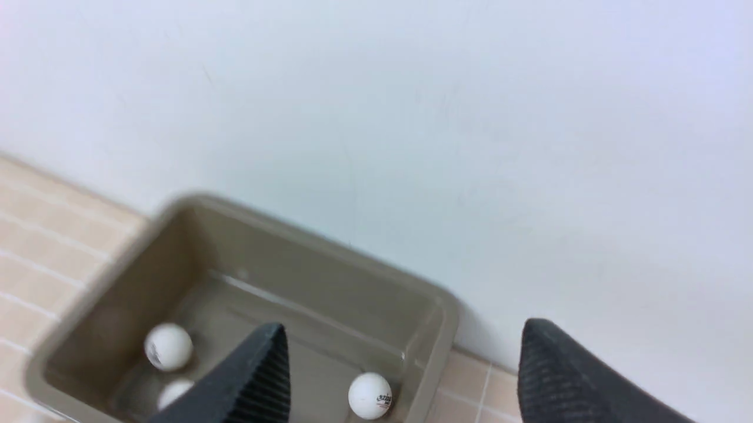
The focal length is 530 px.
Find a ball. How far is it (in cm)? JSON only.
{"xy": [369, 392], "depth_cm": 48.2}
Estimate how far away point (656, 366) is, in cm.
46.3
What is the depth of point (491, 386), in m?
0.541
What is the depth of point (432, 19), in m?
0.317
